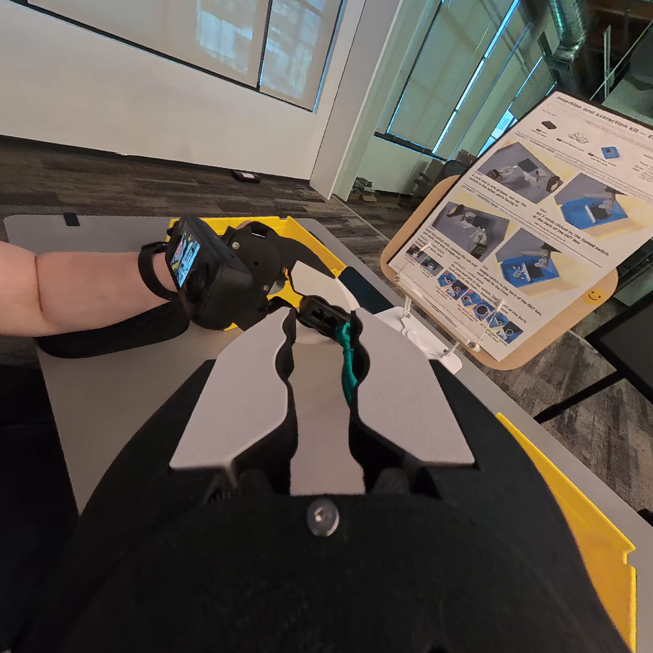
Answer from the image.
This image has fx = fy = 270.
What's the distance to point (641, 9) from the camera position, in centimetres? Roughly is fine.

Roughly 334 cm from the viewpoint.

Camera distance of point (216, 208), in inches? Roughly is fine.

About 89 in from the camera.

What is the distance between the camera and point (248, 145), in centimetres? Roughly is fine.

That's 284 cm.

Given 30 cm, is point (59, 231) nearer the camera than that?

No.

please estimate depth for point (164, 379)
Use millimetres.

Depth: 392 mm.

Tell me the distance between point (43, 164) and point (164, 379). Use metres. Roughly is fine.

The distance is about 2.49 m.

